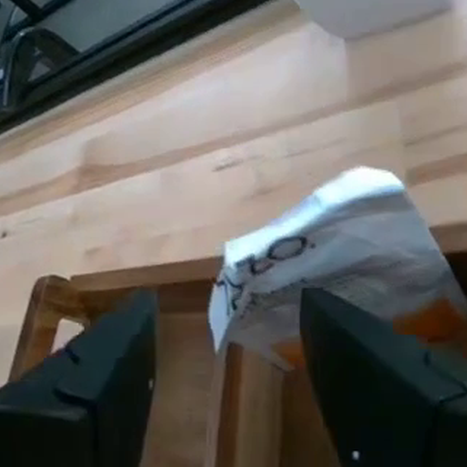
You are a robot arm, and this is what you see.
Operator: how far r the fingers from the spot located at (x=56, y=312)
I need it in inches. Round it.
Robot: About 4 inches
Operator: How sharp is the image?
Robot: Slightly blurry
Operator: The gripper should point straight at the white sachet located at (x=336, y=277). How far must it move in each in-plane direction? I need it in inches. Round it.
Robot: Right by 1 inch, then up by 0 inches
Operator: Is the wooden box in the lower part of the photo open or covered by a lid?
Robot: The wooden box is open at the top.
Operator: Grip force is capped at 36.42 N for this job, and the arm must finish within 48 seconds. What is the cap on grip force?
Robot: 36.42 N
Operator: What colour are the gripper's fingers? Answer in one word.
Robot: Black
